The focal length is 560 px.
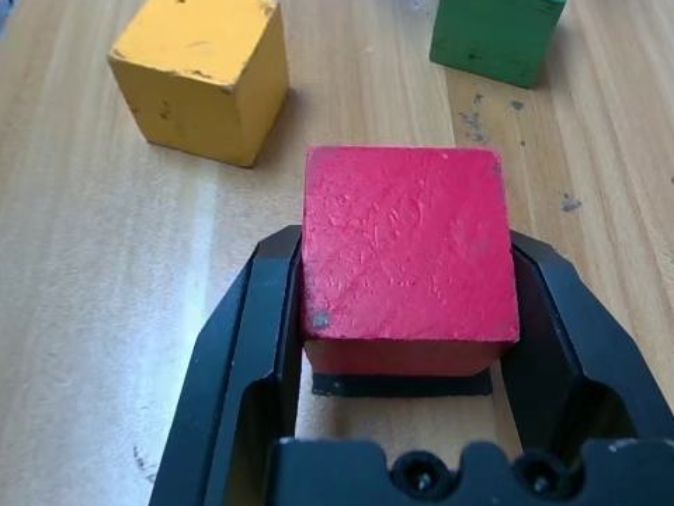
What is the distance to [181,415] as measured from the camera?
0.257 feet

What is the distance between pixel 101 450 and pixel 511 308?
111 millimetres

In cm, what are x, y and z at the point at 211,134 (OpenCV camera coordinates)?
(-4.1, -3.9, 18.0)

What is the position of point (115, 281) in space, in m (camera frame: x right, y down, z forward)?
(-0.067, 0.009, 0.172)

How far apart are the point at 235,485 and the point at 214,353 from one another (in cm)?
2.1

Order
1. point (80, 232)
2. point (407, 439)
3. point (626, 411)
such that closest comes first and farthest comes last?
point (626, 411)
point (407, 439)
point (80, 232)

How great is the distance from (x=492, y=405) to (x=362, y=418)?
3.6 cm

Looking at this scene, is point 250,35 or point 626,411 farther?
point 250,35

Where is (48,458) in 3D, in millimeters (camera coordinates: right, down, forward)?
(-74, 53, 148)

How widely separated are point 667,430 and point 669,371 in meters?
0.09

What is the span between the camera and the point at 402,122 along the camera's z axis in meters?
0.20

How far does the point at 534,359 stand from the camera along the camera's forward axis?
10.2cm

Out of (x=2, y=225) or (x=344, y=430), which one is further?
(x=2, y=225)

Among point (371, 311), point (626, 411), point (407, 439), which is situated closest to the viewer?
point (626, 411)

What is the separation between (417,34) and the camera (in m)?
0.22

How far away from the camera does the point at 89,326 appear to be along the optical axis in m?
0.17

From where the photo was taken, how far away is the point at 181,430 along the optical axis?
76 mm

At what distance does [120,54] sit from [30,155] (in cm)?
5.7

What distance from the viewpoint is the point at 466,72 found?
0.21 meters

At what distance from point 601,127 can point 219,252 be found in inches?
5.55

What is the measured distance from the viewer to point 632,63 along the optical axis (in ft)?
0.69

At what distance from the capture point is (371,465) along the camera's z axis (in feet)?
0.21

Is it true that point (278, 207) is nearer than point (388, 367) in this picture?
No
